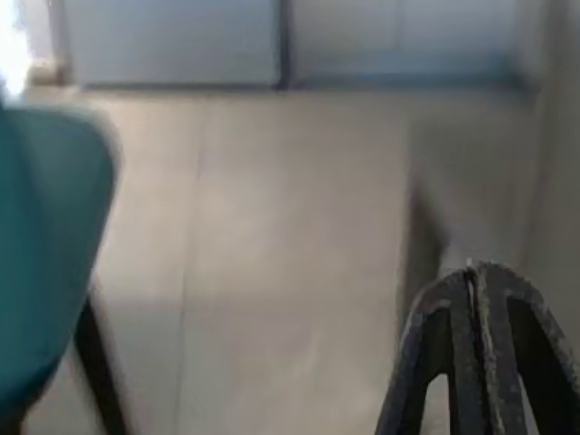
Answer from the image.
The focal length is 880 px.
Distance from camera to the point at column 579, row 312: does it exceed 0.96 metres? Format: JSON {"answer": false}
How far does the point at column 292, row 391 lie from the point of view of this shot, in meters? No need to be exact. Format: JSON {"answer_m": 1.4}
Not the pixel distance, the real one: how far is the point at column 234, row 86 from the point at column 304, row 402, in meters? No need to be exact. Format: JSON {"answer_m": 1.6}
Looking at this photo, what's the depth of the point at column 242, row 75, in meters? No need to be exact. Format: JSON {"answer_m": 2.8}
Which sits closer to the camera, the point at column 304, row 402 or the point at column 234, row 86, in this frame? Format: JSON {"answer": "point at column 304, row 402"}
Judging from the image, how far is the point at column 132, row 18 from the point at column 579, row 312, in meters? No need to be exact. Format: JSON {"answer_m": 2.3}
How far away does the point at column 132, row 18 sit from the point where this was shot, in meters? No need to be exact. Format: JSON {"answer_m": 2.7}
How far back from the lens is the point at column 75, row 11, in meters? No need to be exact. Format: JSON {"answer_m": 2.7}
